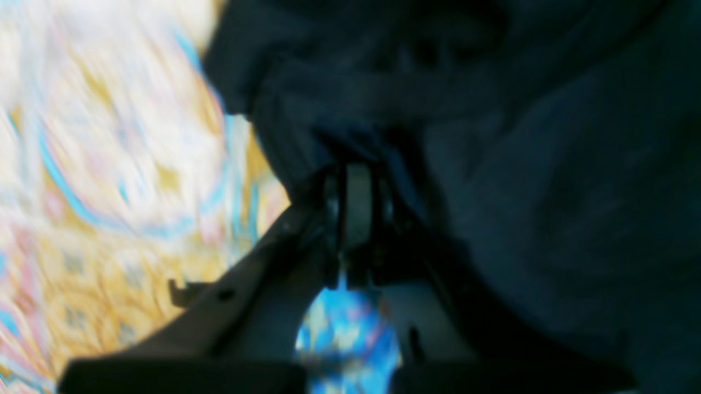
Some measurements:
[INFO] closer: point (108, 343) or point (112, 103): Point (112, 103).
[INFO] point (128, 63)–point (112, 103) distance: 1.8 cm.
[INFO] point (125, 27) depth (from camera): 11.7 cm.
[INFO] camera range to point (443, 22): 11.8 cm.
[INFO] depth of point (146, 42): 11.8 cm.
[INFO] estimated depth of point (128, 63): 12.0 cm.
